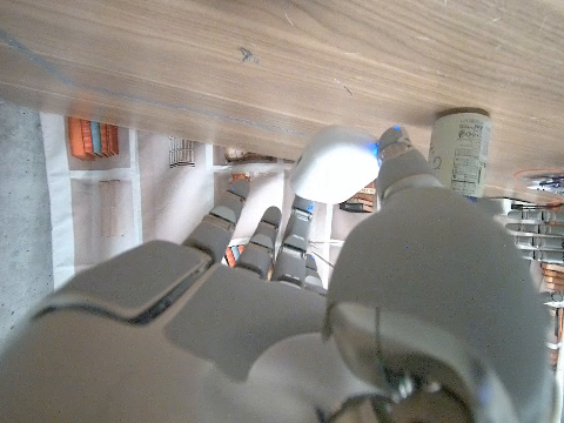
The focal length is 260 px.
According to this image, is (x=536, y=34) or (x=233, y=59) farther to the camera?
(x=233, y=59)

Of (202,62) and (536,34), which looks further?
(202,62)

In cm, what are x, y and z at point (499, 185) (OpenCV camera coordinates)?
(56.9, -6.4, 61.8)

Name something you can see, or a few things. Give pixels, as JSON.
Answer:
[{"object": "white case", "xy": [331, 167]}]

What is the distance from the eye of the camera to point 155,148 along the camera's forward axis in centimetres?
72.4

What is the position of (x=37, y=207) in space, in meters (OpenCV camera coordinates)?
(-0.597, -0.008, 0.726)

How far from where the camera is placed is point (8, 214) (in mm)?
675

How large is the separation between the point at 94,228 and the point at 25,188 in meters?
0.157

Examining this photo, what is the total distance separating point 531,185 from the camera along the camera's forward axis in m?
0.505

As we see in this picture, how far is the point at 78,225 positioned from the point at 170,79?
0.557 meters

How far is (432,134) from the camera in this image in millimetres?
314

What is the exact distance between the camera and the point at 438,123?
1.000 ft

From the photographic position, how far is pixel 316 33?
8.48 inches

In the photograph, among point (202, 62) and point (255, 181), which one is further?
point (255, 181)

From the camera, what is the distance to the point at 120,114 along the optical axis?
1.905ft

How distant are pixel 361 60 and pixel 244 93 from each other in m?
0.173

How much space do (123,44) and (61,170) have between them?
22.17 inches

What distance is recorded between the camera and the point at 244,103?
0.397 m
